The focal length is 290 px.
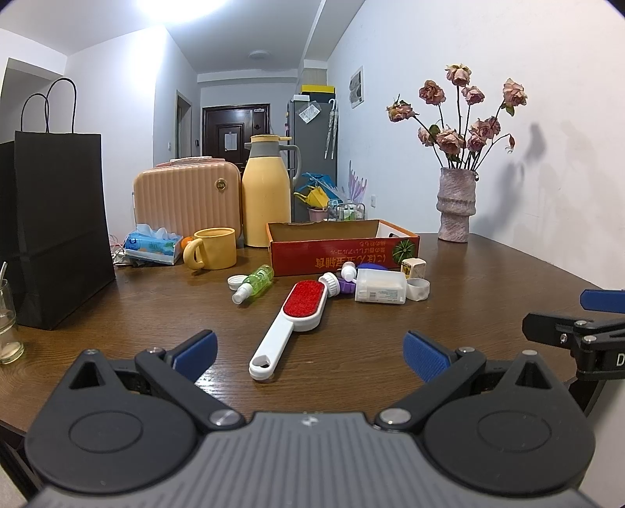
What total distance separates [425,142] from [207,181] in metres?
0.702

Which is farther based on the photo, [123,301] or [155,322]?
[123,301]

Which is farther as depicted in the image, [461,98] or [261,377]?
[461,98]

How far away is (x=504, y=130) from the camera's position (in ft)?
2.614

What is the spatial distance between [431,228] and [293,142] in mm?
2269

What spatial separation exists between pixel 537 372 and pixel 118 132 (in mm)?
3381

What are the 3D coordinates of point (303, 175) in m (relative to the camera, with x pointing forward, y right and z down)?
(3.124, -0.077, -0.937)

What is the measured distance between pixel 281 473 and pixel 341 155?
3272 mm

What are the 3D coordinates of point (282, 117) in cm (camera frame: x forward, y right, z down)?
(457.8, -48.8, -246.0)

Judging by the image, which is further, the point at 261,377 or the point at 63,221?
the point at 63,221

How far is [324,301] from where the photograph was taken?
44.7cm

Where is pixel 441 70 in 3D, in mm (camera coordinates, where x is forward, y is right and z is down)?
(1091, 632, -922)

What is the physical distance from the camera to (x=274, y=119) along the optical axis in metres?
4.575

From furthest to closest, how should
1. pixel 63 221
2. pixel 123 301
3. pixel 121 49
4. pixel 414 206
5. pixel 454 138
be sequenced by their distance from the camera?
pixel 121 49 > pixel 414 206 > pixel 454 138 > pixel 123 301 > pixel 63 221

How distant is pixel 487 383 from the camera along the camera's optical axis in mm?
81

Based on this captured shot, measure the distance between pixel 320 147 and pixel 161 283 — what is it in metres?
3.029

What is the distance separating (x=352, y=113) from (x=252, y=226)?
2.278 m

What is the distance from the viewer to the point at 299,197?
125.99 inches

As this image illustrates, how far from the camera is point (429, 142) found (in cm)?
86.8

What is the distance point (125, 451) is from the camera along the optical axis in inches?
1.60

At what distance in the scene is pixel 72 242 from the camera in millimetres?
405

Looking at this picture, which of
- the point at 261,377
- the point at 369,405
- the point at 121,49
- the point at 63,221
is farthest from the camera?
the point at 121,49

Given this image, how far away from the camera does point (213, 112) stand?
4.411m
